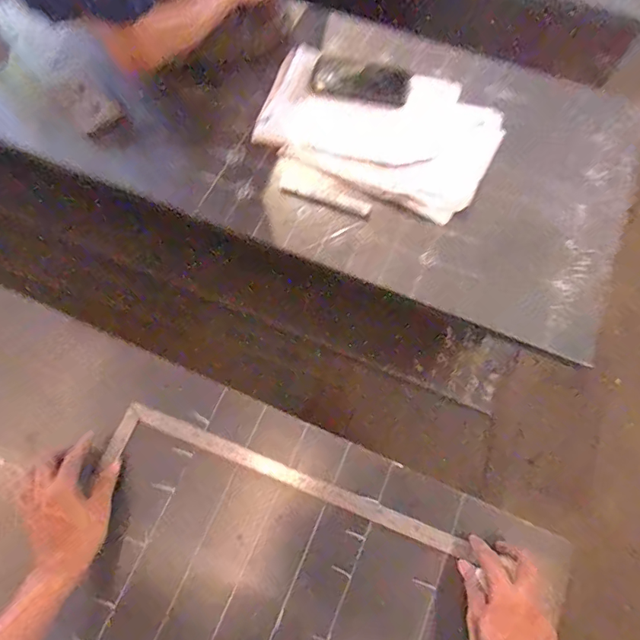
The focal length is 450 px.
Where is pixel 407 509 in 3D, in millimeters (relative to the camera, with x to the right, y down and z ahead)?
(109, 236, 559)

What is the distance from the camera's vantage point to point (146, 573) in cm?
54.3

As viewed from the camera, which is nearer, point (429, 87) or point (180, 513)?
point (180, 513)

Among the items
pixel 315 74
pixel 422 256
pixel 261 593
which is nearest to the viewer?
pixel 261 593

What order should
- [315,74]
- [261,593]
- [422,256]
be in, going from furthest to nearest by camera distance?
[315,74] → [422,256] → [261,593]

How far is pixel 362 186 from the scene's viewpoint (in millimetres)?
710

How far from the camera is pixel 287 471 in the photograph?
58.1 centimetres

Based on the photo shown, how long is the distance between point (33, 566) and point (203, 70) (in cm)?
78.4

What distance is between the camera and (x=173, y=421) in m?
0.595

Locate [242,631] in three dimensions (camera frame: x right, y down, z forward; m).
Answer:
(-0.090, 0.363, 0.523)

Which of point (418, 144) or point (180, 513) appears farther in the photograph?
point (418, 144)

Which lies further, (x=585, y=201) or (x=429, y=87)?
(x=429, y=87)

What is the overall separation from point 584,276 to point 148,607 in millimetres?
720

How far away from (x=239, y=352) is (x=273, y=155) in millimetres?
325

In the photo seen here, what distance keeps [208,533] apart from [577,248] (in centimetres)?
65.2

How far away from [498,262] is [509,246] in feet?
0.101

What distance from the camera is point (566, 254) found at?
0.667m

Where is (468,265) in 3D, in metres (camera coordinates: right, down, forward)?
(0.221, -0.081, 0.672)

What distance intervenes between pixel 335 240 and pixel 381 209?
0.290 feet

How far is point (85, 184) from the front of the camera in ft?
2.352

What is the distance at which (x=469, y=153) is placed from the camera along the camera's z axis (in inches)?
28.64

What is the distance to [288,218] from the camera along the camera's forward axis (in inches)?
27.30

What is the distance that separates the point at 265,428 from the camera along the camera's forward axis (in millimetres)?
598
